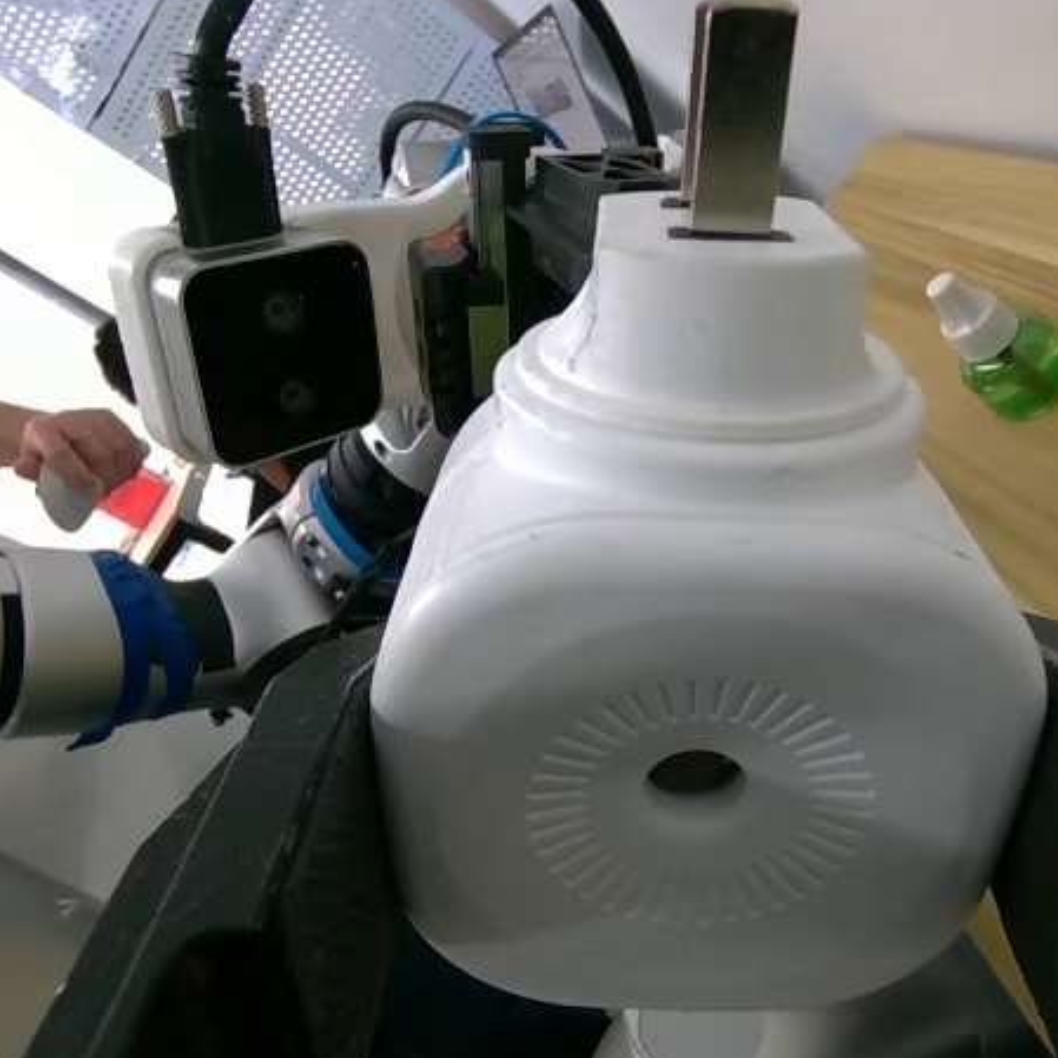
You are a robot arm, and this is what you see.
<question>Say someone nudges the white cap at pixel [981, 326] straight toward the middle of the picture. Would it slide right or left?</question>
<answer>Left</answer>
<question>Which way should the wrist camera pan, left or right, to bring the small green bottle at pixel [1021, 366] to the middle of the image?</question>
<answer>Right</answer>
